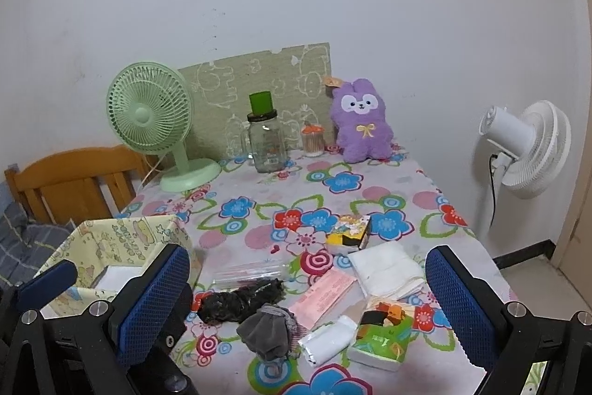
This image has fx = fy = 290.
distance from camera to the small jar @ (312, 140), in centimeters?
That's 72 centimeters.
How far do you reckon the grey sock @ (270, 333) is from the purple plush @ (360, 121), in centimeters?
About 52 centimeters.
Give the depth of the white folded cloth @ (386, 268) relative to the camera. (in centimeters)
Around 32 centimeters.
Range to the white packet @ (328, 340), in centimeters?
25 centimeters or so.
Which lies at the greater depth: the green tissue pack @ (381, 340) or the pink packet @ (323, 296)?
The pink packet is the farther one.
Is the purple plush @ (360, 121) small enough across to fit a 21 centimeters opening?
yep
